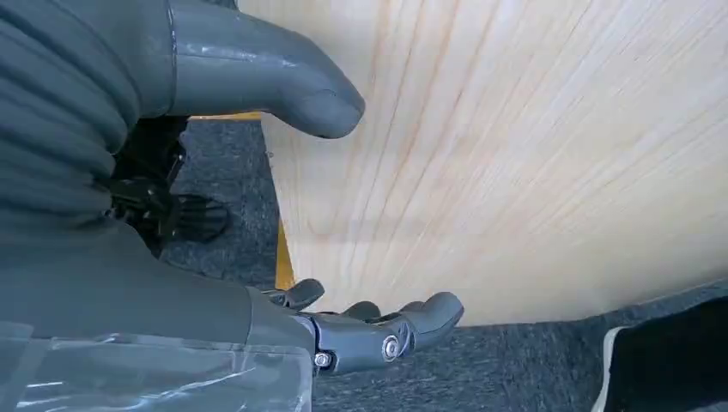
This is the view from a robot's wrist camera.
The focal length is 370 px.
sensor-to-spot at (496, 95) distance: 15.6cm
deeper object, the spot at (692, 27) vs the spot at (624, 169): the spot at (624, 169)
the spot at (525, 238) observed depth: 31.3cm
